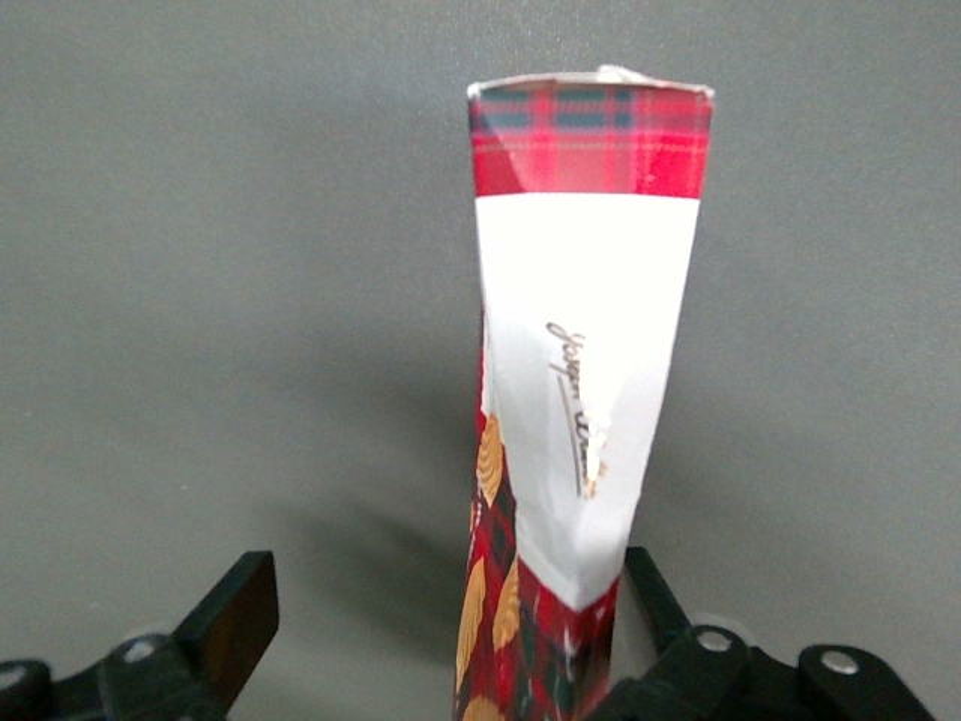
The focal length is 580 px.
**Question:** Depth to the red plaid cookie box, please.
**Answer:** Approx. 13.0 centimetres.

